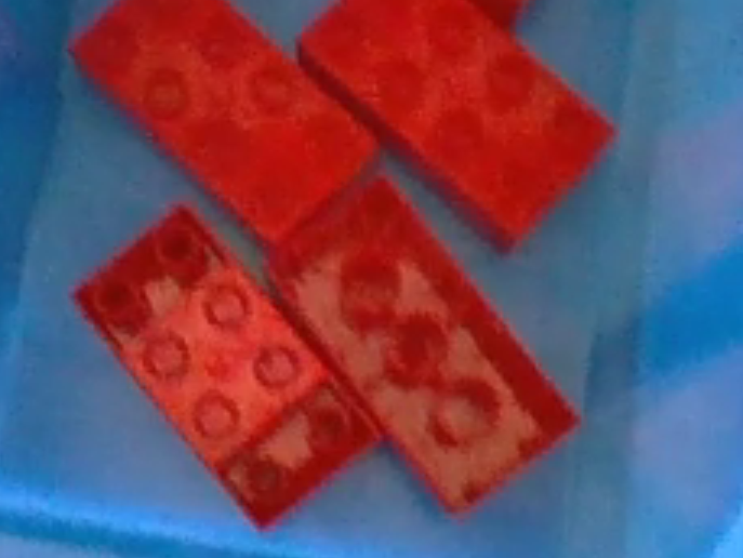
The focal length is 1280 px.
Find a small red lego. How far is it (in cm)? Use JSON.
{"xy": [498, 131], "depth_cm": 26.2}
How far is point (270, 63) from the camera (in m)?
0.264
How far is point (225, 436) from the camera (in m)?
0.254
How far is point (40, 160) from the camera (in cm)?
27.9
